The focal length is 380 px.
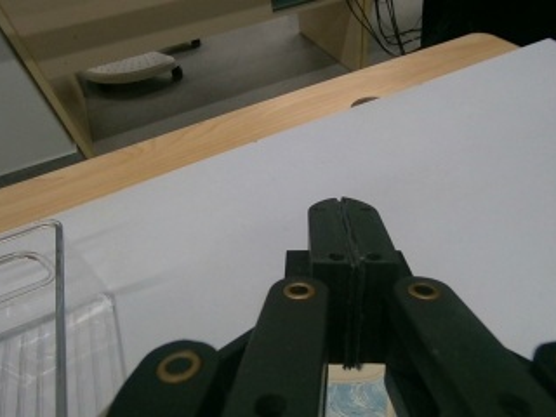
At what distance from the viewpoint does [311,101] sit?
44.9 centimetres

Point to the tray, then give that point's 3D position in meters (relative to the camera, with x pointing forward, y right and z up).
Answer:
(11, 346), at (0.254, -0.173, -0.090)

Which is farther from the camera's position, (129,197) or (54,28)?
(54,28)

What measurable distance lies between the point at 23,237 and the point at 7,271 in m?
0.038

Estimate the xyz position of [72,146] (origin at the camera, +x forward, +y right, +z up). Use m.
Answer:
(1.353, -0.718, 0.216)

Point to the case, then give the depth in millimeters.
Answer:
[353, 393], 200 millimeters

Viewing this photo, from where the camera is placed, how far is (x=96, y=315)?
10.27 inches

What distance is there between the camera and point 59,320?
0.592 ft

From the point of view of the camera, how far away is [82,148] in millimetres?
1370

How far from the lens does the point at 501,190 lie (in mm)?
292

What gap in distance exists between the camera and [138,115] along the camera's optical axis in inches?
64.84

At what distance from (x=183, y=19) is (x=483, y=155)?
3.980 ft

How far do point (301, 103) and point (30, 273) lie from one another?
0.318 m

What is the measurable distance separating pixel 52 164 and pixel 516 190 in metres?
1.459

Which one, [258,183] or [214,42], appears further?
[214,42]

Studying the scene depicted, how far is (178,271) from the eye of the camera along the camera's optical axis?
0.914 ft

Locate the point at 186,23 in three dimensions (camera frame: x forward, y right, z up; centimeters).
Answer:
(127.8, -30.5, 62.3)

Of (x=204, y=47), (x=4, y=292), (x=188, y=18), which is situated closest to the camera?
(x=4, y=292)

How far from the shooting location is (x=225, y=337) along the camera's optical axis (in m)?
0.239
